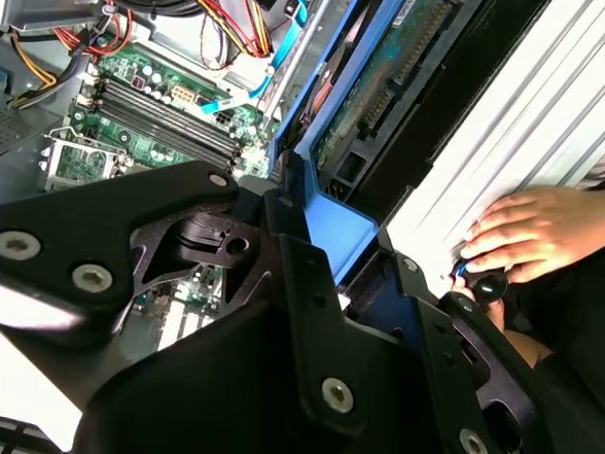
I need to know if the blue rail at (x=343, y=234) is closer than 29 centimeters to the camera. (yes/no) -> yes
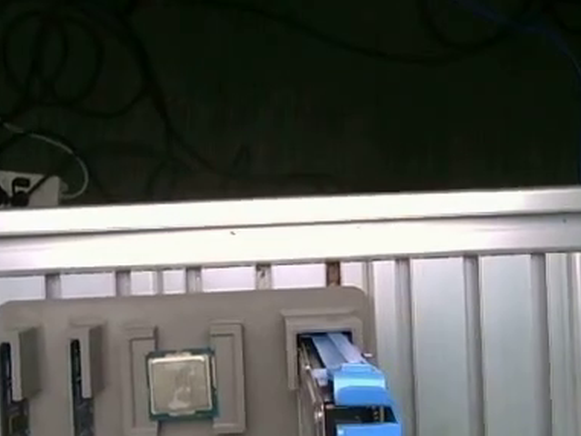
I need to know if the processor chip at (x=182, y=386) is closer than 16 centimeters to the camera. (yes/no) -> no
